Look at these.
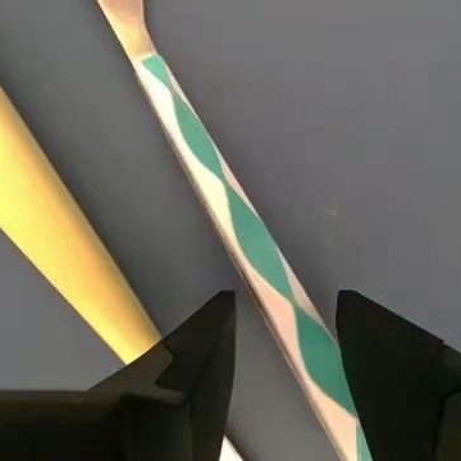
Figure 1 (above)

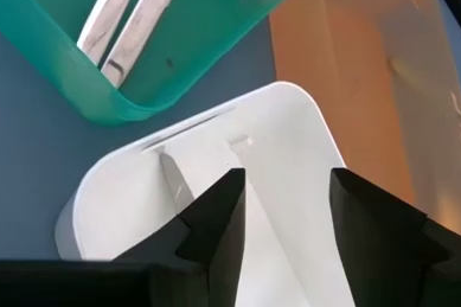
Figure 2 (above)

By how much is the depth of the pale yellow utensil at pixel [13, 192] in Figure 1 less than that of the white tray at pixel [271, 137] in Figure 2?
14 centimeters.

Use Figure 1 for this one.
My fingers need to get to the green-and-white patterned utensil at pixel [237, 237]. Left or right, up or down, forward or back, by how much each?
Left 1 centimeter; up 2 centimeters; forward 0 centimeters.

